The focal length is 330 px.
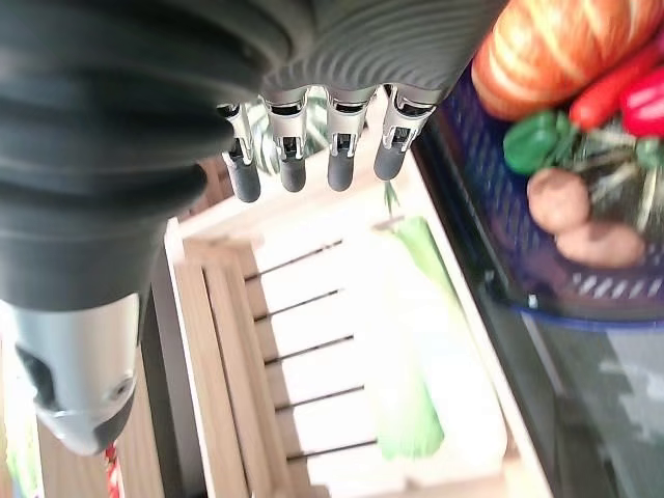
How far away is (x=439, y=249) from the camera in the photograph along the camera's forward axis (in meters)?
0.405

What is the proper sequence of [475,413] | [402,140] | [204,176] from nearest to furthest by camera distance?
[204,176]
[402,140]
[475,413]

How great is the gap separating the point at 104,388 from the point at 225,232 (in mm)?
487

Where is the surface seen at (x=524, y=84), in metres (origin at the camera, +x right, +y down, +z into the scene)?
(0.265, -0.228, 0.414)

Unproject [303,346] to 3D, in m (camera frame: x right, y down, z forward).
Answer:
(-0.019, 0.142, 0.581)

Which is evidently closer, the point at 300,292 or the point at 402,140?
the point at 402,140

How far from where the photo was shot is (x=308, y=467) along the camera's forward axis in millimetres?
557

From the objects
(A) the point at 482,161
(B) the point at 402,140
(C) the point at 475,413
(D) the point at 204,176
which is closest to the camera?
(D) the point at 204,176

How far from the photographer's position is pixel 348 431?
1.776 feet

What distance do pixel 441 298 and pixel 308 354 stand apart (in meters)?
0.260

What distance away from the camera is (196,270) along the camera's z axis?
1.731ft

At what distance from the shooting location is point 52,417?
0.228 ft

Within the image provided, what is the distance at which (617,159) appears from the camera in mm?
442

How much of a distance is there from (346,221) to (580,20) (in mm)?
372

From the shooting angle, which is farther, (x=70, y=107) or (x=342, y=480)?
(x=342, y=480)

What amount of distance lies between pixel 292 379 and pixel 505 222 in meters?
0.429

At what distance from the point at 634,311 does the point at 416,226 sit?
0.248 metres

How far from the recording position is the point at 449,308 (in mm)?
410

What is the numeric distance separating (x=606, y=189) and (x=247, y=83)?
0.578 metres

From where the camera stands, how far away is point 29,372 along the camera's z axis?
0.063 meters

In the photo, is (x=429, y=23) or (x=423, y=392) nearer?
(x=429, y=23)

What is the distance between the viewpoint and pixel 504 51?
394mm

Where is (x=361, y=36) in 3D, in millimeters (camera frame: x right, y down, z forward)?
(10, -49, 71)
